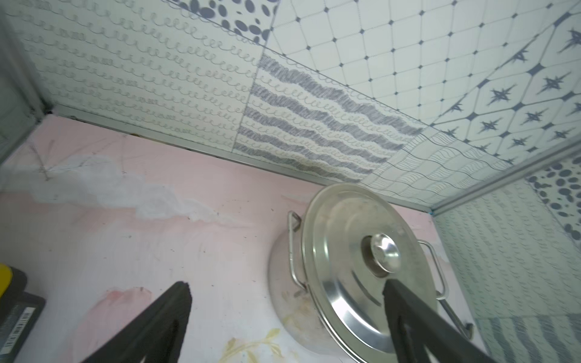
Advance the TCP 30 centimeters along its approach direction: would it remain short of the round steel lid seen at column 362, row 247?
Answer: No.
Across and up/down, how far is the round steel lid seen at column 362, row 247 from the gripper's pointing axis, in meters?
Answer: The gripper should go 0.117 meters to the right and 0.145 meters down.
